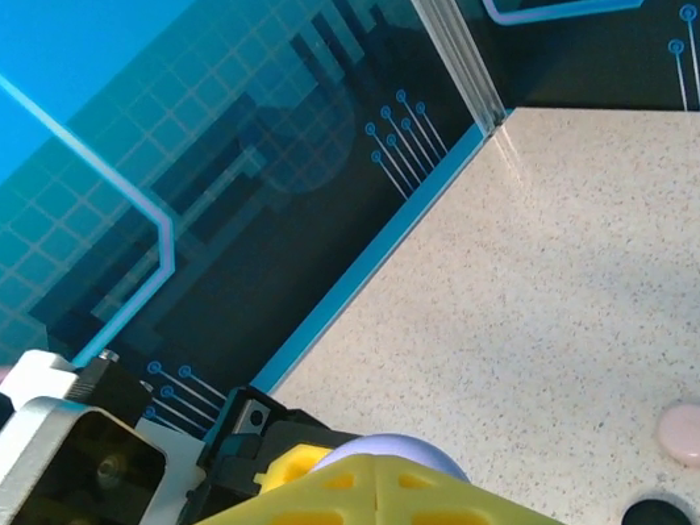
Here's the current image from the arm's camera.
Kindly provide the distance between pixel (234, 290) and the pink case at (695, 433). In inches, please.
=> 22.5
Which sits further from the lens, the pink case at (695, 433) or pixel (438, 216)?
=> pixel (438, 216)
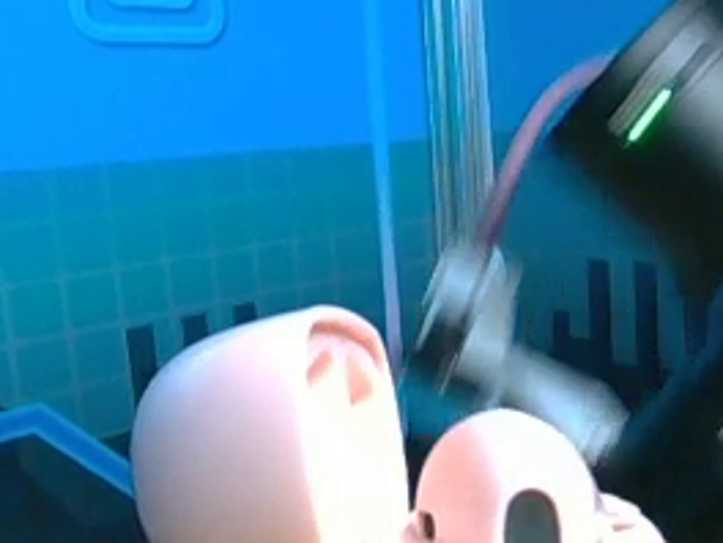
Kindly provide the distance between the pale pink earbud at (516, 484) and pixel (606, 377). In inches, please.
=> 32.3
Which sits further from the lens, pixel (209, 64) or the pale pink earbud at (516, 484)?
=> pixel (209, 64)
